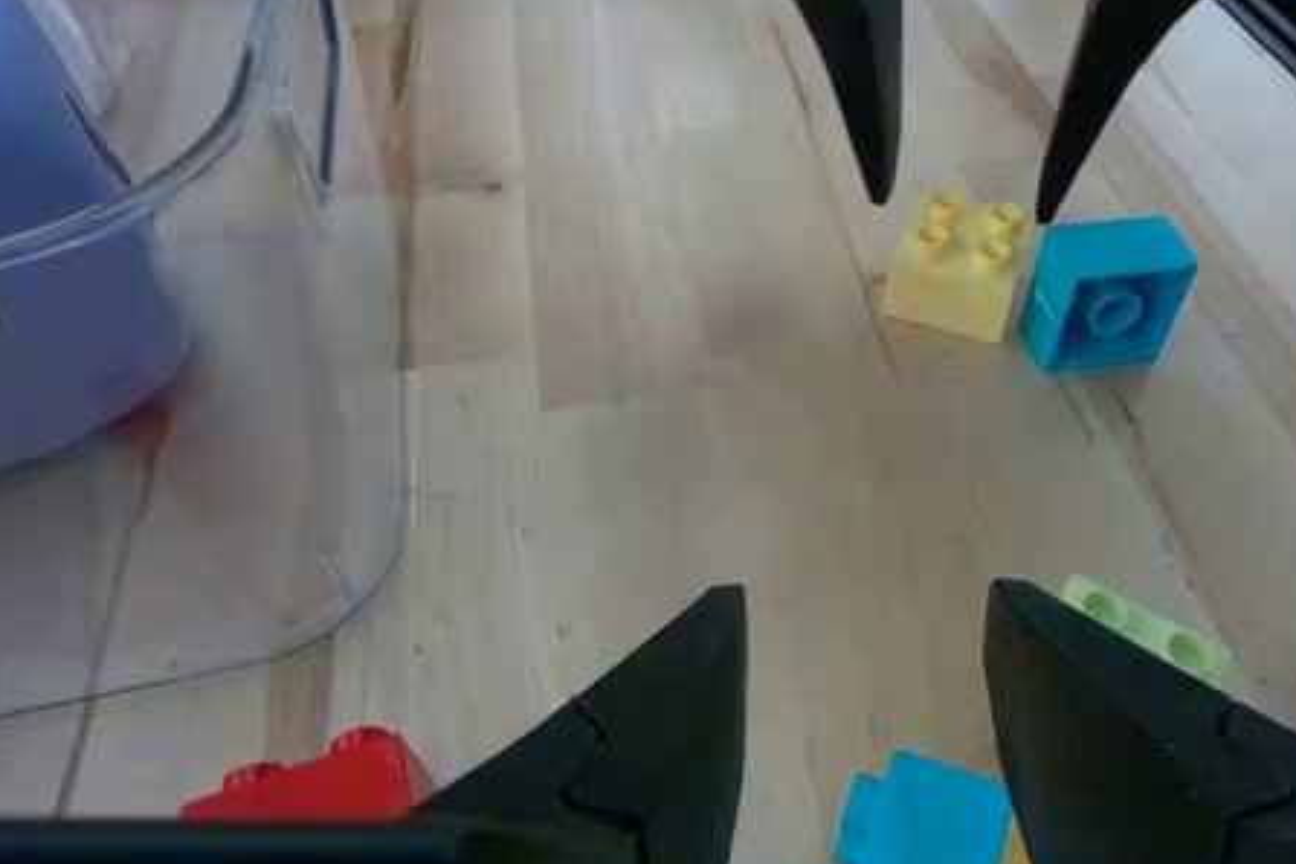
[request] What's the minimum gripper opening that fits around the yellow block at (949, 291)? Roughly is fine.
[reply] Around 3 cm
[request] open gripper how much for the blue block at (1117, 268)? Roughly is fine.
[reply] Around 4 cm
[request] Is the yellow block at (949, 291) nearer to the camera than the red block at (358, 784), or the other way round?
[reply] The red block
